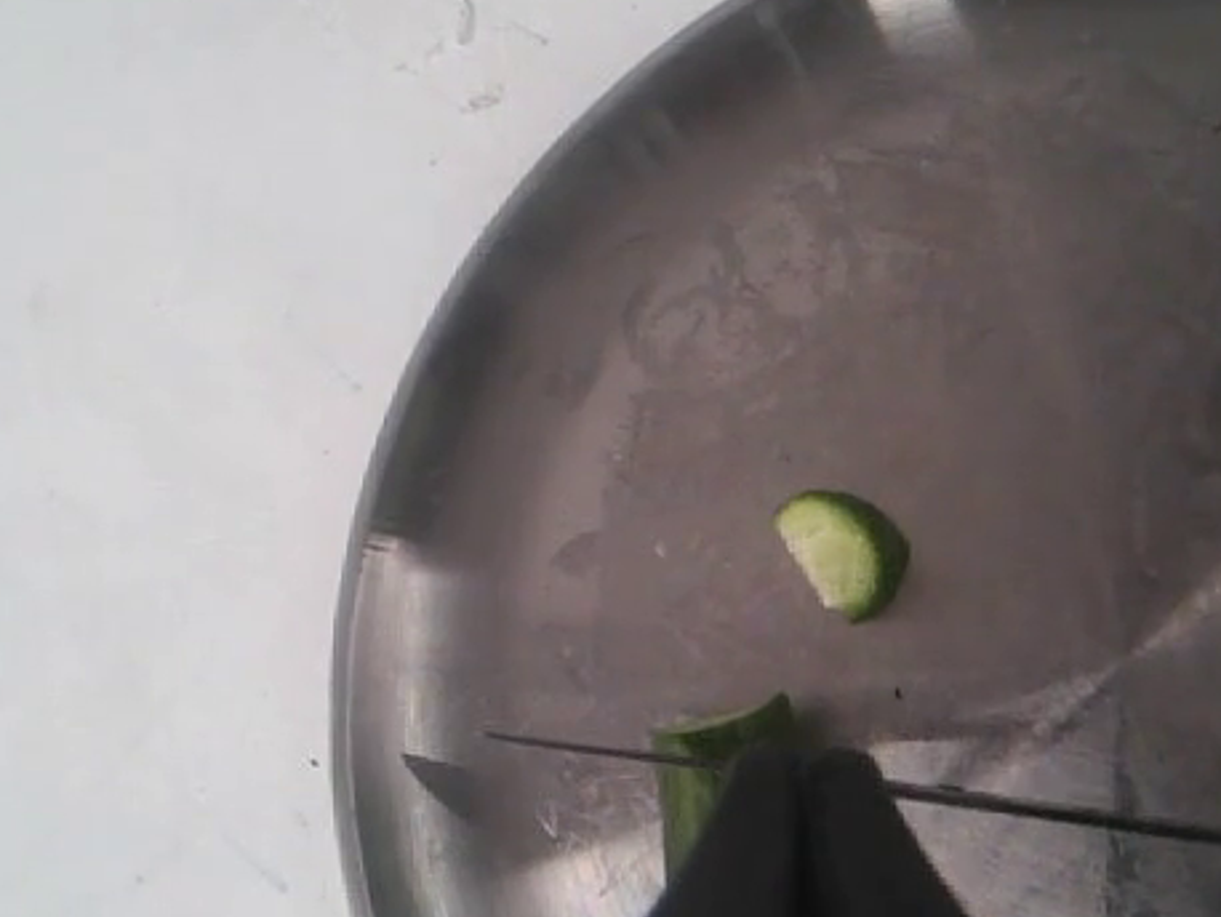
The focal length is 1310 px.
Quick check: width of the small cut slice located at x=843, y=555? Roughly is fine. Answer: 2 centimeters.
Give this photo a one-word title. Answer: Slicing
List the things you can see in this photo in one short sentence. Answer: A round metal tray, a cut green vegetable, a thin blade, dark gripper tips and a white surface.
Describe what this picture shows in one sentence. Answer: Seen from above, a thin dark blade lies across a piece of green vegetable that looks like cucumber on a metal tray, with a cut slice nearby and dark gripper tips at the bottom edge.
